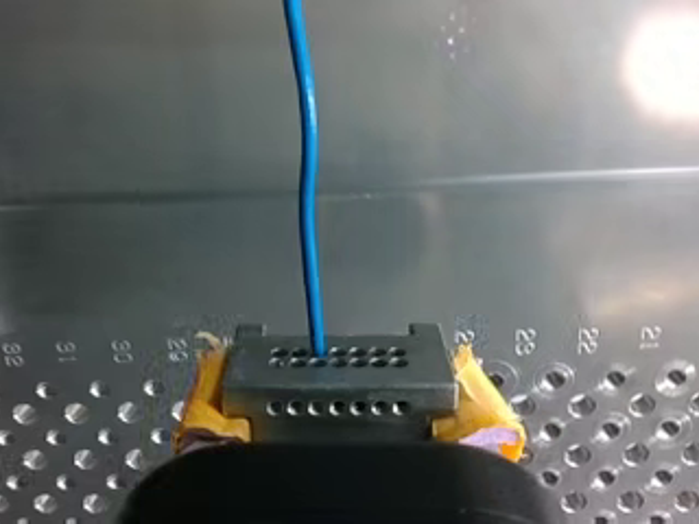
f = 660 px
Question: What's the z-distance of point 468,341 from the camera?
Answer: 22.3 centimeters

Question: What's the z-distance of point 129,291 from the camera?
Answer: 22.2 centimeters

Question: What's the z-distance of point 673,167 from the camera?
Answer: 20.3 centimeters

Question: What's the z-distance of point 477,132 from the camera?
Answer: 20.2 centimeters

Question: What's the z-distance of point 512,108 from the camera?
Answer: 19.9 centimeters

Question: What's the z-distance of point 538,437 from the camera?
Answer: 23.4 centimeters

